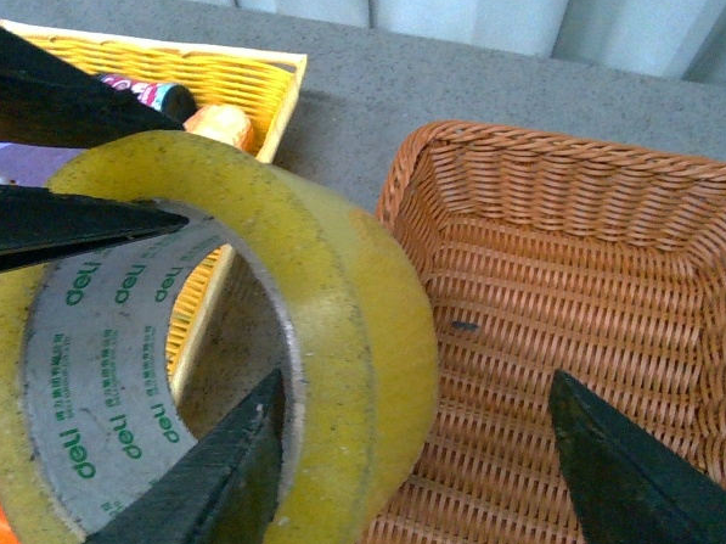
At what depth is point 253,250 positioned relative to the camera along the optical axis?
0.10 m

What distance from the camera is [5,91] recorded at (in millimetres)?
93

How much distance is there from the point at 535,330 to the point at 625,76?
0.25 m

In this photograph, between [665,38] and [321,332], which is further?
[665,38]

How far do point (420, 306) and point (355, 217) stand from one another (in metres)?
0.03

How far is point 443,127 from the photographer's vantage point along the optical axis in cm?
30.9

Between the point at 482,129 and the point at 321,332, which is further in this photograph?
the point at 482,129

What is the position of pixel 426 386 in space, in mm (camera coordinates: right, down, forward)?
(14, 26, 109)

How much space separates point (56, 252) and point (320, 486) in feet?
0.24

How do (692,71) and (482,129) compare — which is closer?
(482,129)

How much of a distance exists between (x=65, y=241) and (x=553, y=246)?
0.975 feet

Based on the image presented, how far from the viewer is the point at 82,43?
39.1 centimetres

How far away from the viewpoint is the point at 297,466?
0.09m

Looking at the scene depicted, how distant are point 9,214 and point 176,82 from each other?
0.34 meters

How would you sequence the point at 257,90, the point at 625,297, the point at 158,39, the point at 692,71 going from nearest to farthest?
the point at 625,297 < the point at 257,90 < the point at 692,71 < the point at 158,39

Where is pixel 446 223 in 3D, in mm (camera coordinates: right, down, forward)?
(59, -34, 338)

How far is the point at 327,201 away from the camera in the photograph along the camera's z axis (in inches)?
4.11

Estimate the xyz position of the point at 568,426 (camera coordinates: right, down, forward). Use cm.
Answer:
(3.9, 2.9, 9.1)

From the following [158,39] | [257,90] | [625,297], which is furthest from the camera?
[158,39]

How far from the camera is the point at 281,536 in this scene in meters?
0.09

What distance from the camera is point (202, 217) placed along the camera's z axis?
0.10 metres

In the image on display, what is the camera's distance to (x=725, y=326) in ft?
0.91

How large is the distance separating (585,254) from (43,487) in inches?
12.17
